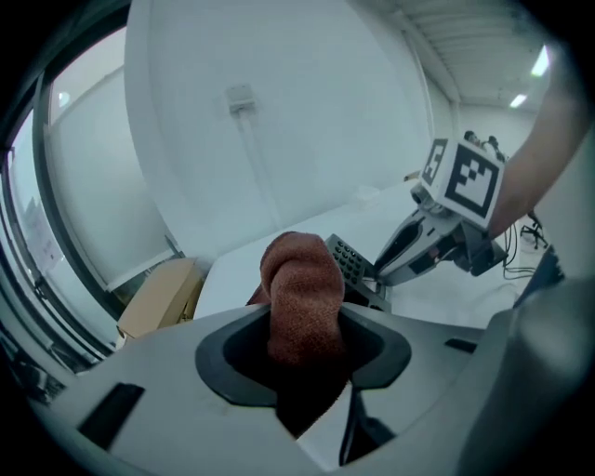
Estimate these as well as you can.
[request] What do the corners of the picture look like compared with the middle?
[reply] dark, nearly black
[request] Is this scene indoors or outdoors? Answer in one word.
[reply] indoors
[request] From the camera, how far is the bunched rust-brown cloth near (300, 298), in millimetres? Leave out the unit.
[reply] 81
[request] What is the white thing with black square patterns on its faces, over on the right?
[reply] a cube with fiducial markers
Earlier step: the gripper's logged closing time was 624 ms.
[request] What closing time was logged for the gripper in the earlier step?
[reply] 624 ms
